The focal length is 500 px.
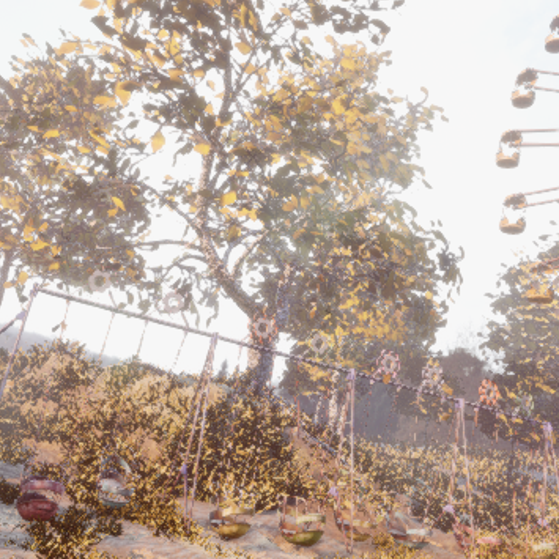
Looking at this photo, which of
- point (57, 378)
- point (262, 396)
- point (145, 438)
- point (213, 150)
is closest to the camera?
point (145, 438)

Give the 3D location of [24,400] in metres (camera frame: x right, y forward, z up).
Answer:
(-13.34, 25.89, -6.30)

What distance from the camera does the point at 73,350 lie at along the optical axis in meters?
31.5

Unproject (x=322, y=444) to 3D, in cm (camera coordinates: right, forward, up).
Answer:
(233, 2868, -931)

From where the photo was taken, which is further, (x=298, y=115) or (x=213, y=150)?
(x=213, y=150)

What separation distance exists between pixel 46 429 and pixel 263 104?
19181 millimetres

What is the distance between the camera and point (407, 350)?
212 ft

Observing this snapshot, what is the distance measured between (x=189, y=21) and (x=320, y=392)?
50220mm

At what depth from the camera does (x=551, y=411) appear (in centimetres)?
4951

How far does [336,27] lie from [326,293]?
85.6 feet

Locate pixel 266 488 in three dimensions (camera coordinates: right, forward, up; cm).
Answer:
(-62, 2282, -941)

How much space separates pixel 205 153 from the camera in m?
27.7

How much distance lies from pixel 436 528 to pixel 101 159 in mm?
27114

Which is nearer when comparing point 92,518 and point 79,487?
point 92,518

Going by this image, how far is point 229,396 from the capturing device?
968 inches

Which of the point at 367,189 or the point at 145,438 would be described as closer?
the point at 145,438

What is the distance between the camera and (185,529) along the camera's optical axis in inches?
592

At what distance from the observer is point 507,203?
39114 mm

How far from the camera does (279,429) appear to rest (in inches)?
1058

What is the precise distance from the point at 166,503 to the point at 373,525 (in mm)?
7879

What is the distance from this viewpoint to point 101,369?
30780 mm

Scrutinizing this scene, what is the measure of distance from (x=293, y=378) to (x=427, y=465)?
1882 centimetres

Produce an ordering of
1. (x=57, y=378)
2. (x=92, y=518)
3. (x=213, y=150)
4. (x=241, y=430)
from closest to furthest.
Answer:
(x=92, y=518) < (x=241, y=430) < (x=57, y=378) < (x=213, y=150)
